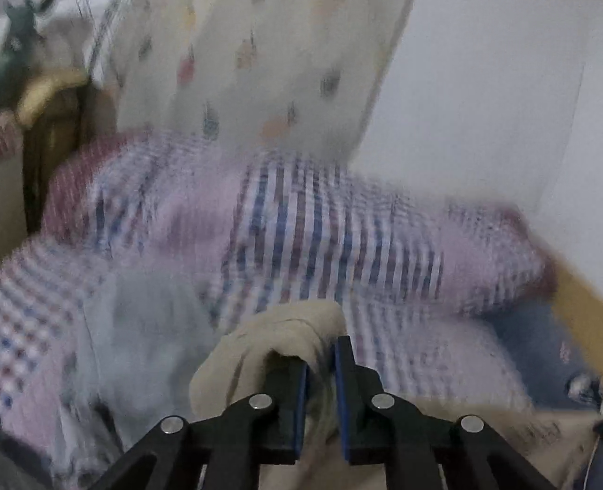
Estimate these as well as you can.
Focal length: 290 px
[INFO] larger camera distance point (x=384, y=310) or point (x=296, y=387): point (x=384, y=310)
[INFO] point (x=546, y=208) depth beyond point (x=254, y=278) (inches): 14.4
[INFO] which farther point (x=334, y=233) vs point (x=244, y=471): point (x=334, y=233)
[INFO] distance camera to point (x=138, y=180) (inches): 28.6
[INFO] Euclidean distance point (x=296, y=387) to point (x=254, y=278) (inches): 27.5
